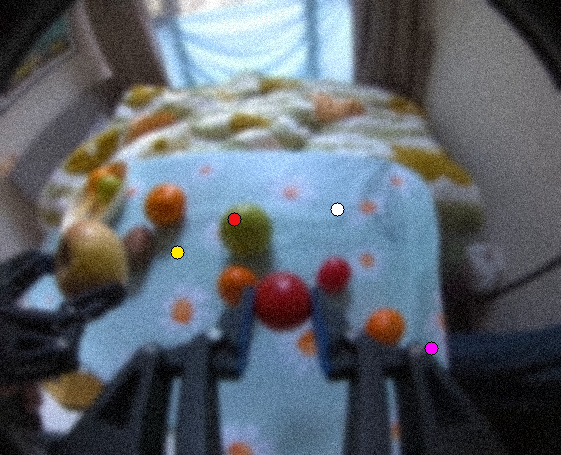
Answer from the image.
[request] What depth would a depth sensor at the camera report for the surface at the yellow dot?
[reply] Depth: 24.2cm.
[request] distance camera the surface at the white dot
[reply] It's 25.2cm away.
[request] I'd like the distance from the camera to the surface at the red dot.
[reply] I'd say 19.7cm.
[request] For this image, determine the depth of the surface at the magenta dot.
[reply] 12.2cm from the camera.
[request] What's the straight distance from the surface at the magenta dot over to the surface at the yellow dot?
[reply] About 28.2cm, straight-line.
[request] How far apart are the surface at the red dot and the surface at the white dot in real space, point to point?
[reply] It's about 12.5cm.
